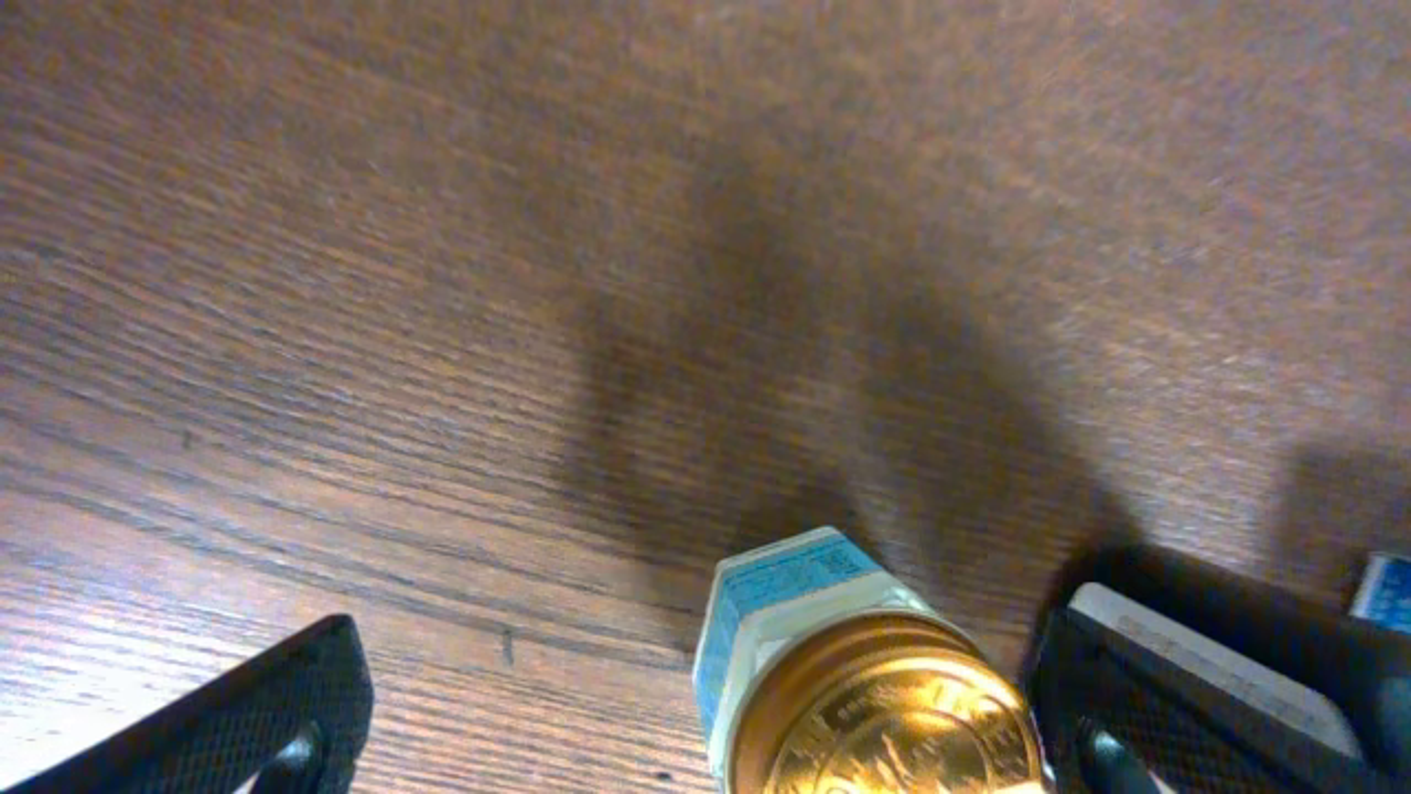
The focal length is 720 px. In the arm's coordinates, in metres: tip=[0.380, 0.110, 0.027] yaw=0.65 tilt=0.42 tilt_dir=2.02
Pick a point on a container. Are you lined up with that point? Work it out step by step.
Container: at (854, 702)
Going straight down, the gripper lands at: (683, 568)
Error right in the image ≈ 0.017 m
Error up in the image ≈ -0.001 m
Image right, in the arm's axes = (cos(yaw), sin(yaw)) = (cos(0.65), sin(0.65)) = (0.796, 0.605)
Image up, in the arm's axes = (-sin(yaw), cos(yaw)) = (-0.605, 0.796)
Move = error right × image right + error up × image up = 0.017 × (0.796, 0.605) + (-0.001) × (-0.605, 0.796) = (0.014, 0.009) m
Goal = tip + move = (0.380, 0.110) + (0.014, 0.009) = (0.394, 0.119) m
Length of the move = √(0.014² + 0.009²) = 0.017 m
Lined up (within 0.02 m)? 0.017 < 0.02, so yes
